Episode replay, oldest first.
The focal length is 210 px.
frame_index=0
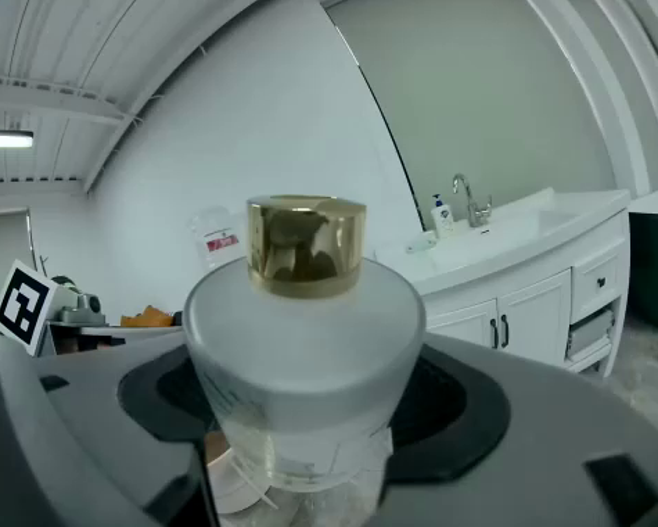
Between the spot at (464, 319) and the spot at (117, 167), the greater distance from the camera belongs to the spot at (117, 167).
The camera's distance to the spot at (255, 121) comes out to 1.090 metres.
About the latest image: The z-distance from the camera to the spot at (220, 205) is 1.176 metres.
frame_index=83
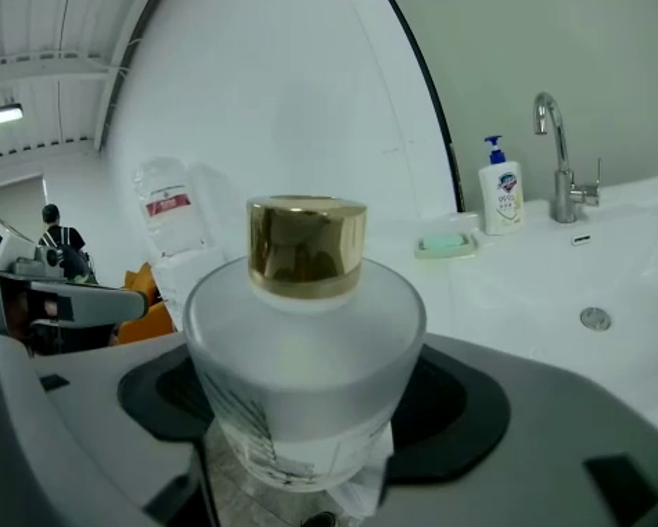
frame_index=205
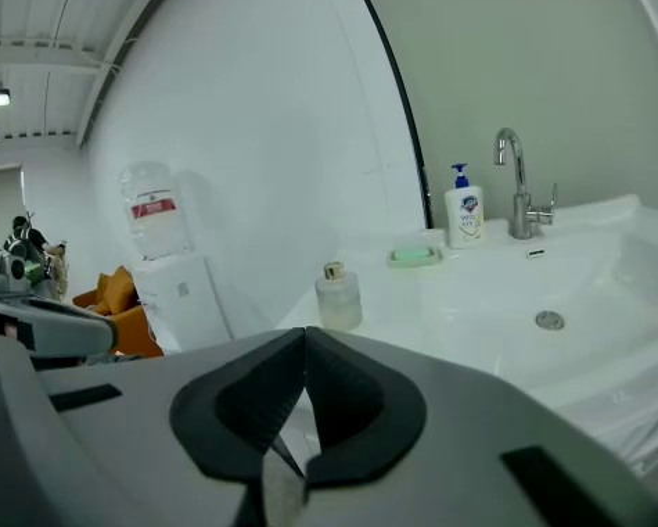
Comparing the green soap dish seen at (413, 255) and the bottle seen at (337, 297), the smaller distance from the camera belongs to the bottle.
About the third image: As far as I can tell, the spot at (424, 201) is 0.601 metres from the camera.
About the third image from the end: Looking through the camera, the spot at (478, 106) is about 0.875 metres away.
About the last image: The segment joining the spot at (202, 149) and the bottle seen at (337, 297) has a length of 0.941 metres.
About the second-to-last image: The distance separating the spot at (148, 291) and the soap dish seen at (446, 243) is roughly 2.196 metres.
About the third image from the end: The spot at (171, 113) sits 1.246 metres from the camera.
